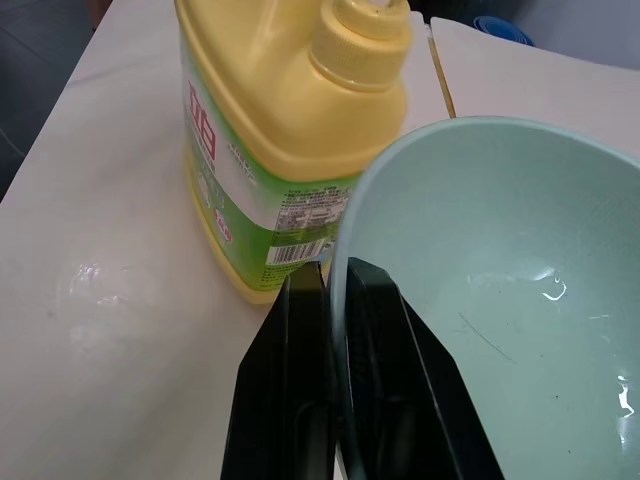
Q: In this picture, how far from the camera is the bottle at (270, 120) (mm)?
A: 117 mm
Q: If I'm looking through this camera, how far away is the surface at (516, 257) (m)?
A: 0.141 m
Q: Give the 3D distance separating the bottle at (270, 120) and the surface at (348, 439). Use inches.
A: 3.4 in
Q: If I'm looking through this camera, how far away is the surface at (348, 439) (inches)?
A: 2.7 in
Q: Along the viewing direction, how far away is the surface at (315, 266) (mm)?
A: 82 mm
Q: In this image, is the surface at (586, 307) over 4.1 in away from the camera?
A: Yes
